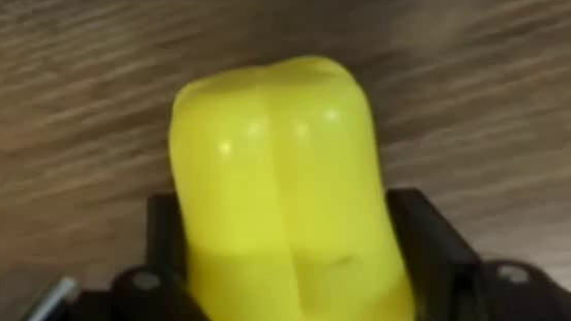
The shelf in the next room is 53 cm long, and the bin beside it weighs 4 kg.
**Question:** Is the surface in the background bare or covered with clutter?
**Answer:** The visible part of the surface is bare.

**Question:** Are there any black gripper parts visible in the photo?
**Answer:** Yes, near the bottom.

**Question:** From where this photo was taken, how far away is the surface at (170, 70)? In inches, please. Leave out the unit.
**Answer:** 6.6

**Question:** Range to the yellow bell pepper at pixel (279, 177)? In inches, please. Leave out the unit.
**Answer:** 5.2

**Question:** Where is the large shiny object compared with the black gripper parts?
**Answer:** The shiny yellow object is between the black gripper parts.

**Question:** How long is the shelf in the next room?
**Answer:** 53 cm

